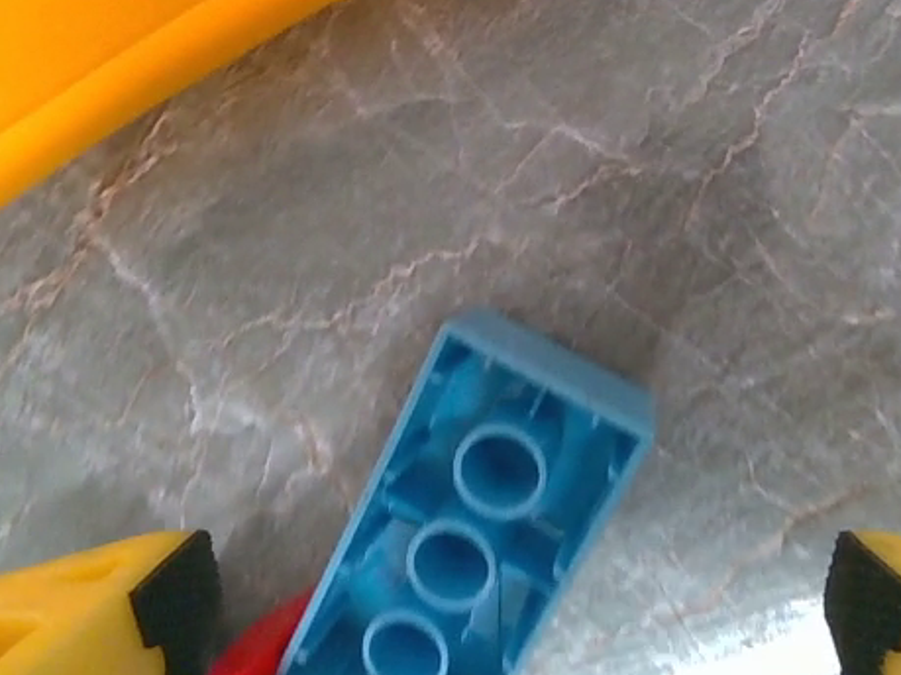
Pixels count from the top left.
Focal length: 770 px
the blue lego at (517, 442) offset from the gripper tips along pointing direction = 0.8 inches
